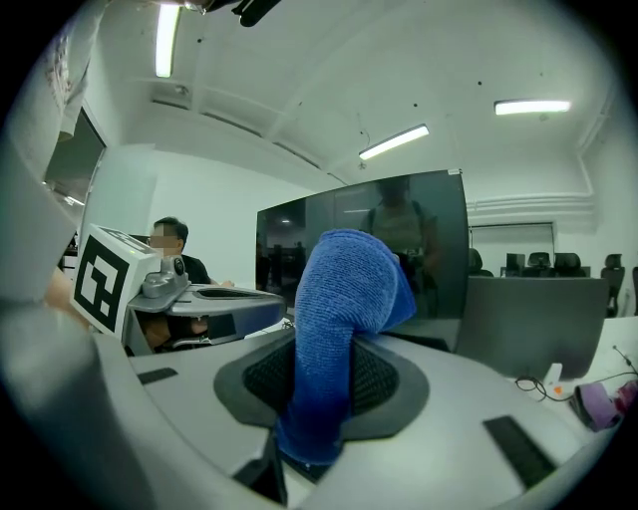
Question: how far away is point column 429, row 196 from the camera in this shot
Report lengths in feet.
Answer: 0.8 ft from the camera.

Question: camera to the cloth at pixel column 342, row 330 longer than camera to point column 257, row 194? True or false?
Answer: false

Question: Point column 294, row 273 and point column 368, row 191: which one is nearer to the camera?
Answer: Point column 368, row 191 is nearer the lens.

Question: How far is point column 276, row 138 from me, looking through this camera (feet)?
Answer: The depth is 8.1 ft.

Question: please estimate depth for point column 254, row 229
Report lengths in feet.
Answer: Close to 7.2 ft.

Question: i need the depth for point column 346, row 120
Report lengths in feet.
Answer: Around 6.6 ft.

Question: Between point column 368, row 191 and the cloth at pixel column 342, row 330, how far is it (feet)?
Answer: 1.0 ft

